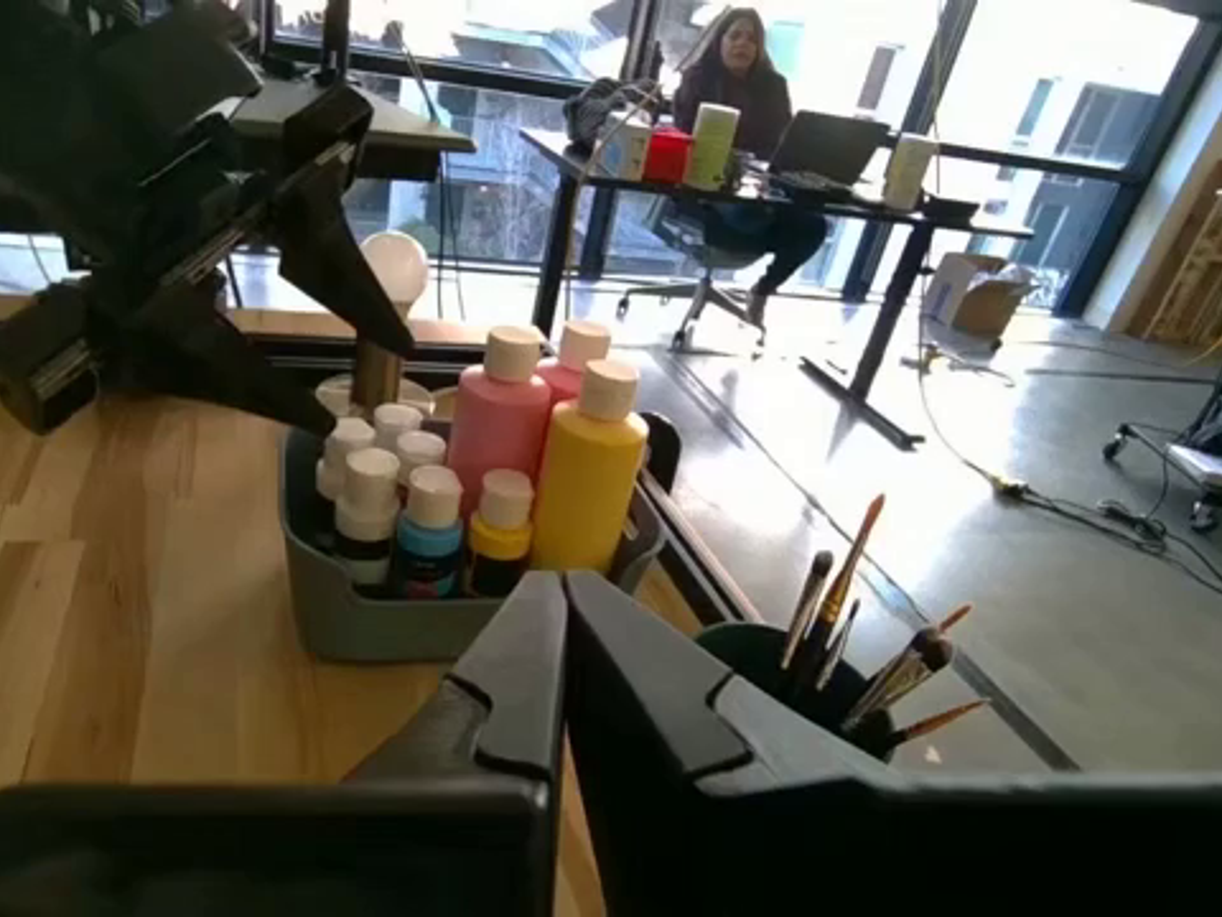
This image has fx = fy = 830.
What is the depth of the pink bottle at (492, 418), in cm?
44.1
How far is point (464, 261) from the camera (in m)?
3.661
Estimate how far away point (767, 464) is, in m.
2.672
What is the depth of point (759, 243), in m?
2.789
